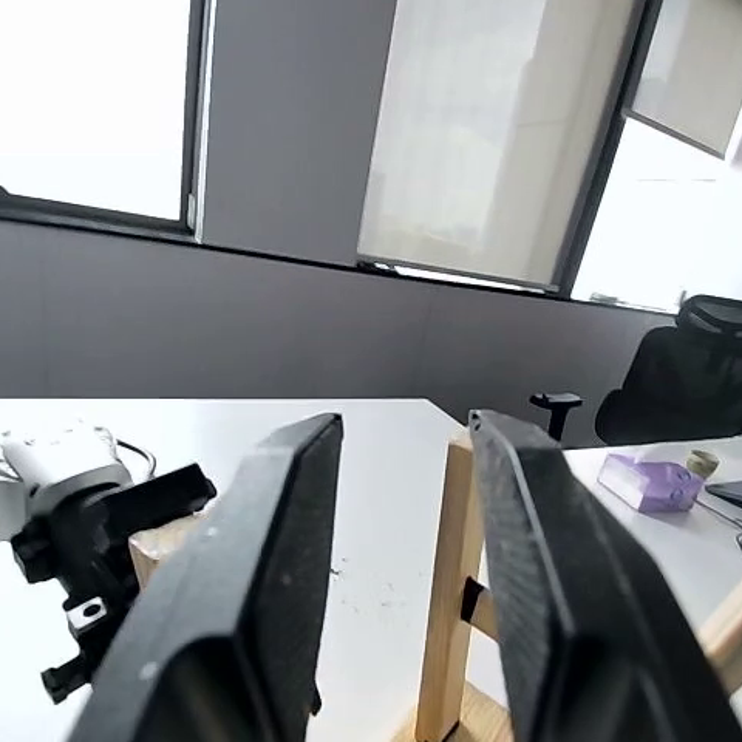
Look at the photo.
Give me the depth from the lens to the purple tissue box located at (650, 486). Roughly 73.1 centimeters from the viewpoint.
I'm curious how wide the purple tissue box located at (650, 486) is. About 8.1 centimeters.
